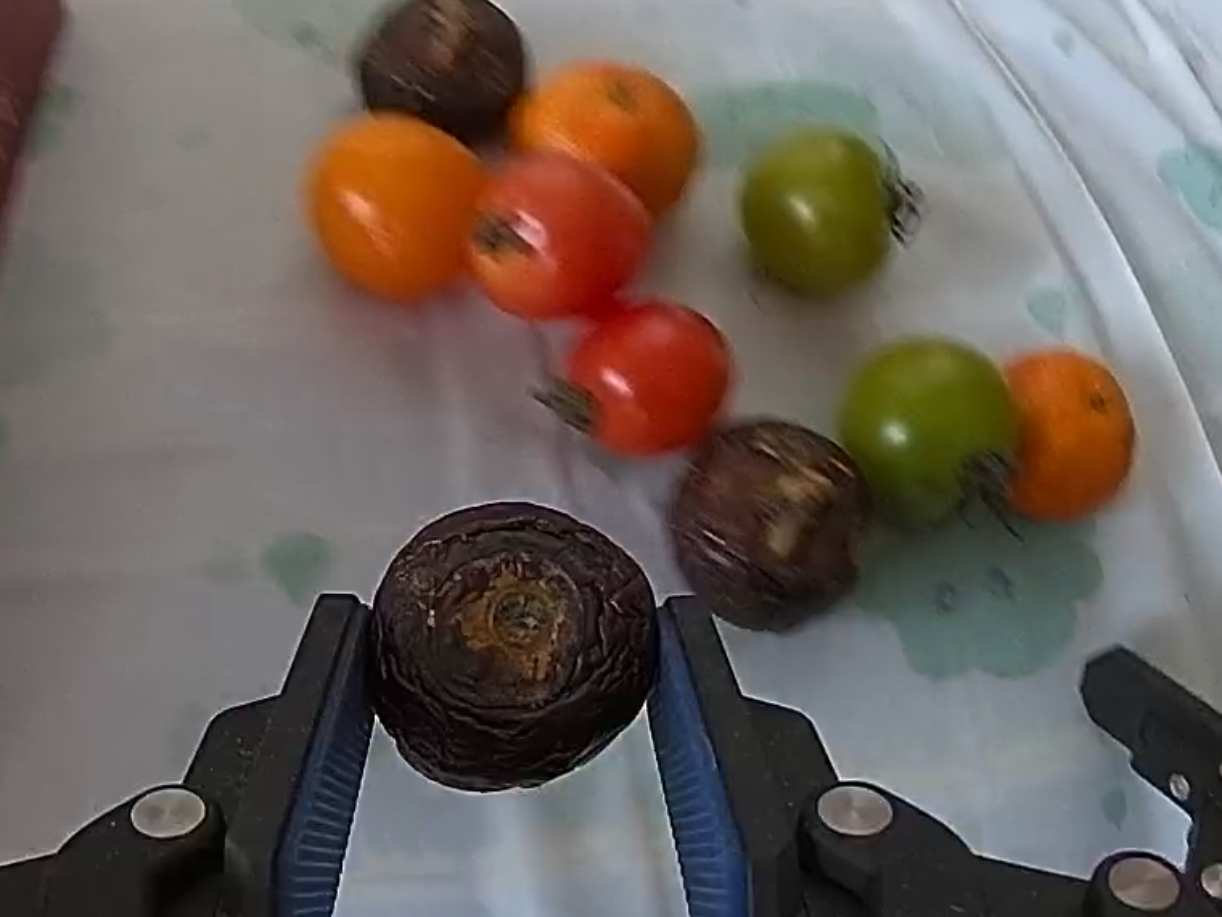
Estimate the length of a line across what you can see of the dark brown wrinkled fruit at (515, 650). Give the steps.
Real size ≈ 3.5 cm
Edges: (515, 502), (515, 787)
Size in the image = 787 - 502 = 285 px
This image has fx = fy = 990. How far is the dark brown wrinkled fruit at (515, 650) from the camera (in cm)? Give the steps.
Depth = focal length · real size / size in the image = 990 · 3.5 / 285 = 12.2 cm
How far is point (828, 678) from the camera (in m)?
0.178
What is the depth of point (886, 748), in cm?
17.2
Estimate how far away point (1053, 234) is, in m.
0.244
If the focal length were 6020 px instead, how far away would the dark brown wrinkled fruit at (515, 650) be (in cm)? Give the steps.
Depth = focal length · real size / size in the image = 6020 · 3.5 / 285 = 73.9 cm
